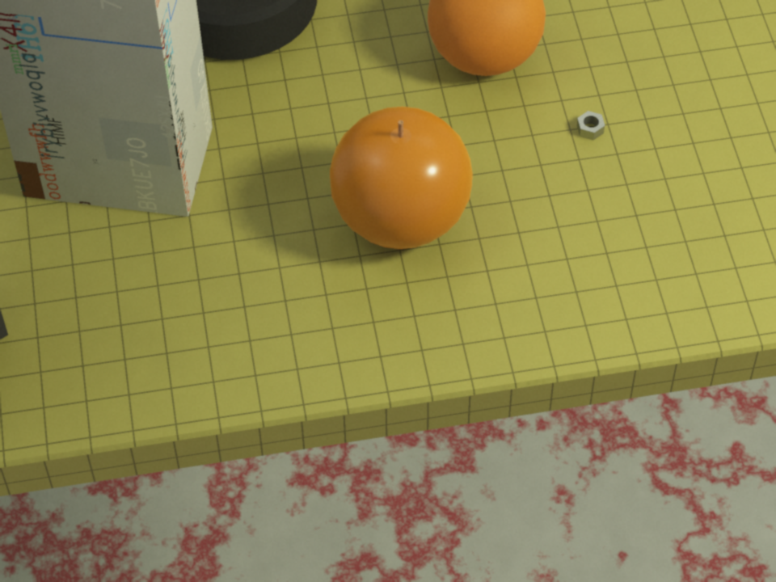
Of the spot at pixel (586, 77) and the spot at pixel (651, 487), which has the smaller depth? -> spot at pixel (586, 77)
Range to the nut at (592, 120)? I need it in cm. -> 102.1
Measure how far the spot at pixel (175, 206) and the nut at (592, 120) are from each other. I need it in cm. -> 22.2
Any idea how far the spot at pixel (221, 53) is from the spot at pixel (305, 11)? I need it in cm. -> 5.1
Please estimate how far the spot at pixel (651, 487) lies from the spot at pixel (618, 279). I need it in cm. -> 93.1
